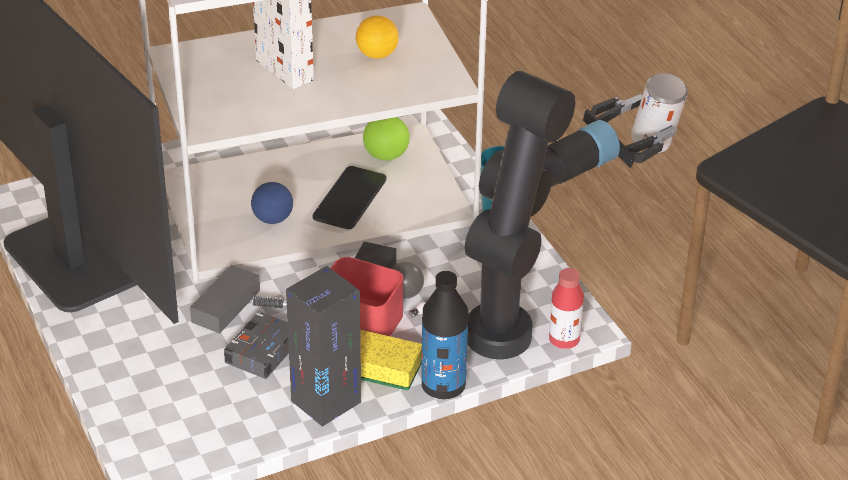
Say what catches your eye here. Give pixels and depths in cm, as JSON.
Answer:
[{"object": "box", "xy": [259, 345], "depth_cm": 272.5}]

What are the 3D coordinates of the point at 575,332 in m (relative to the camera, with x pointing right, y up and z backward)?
(0.224, -0.137, -2.754)

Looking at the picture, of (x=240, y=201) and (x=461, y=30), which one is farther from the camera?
(x=461, y=30)

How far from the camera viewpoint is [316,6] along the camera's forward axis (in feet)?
16.350

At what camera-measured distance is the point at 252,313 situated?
9.256 feet

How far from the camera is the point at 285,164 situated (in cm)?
308.4

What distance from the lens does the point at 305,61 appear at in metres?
2.816

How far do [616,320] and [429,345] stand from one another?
1.462 metres

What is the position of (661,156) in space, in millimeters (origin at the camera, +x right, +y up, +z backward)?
(572, 201, -4487)

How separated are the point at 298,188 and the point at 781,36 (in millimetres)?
2232

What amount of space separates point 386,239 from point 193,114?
15.01 inches

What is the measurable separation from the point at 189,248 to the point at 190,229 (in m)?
0.110

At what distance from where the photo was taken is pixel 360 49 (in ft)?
9.436

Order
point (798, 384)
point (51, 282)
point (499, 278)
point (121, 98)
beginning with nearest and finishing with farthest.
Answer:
point (121, 98)
point (499, 278)
point (51, 282)
point (798, 384)

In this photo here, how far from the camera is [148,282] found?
2.691 meters

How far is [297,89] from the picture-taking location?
283.1 centimetres

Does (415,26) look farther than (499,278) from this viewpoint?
Yes

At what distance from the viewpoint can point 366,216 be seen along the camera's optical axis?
9.780 ft
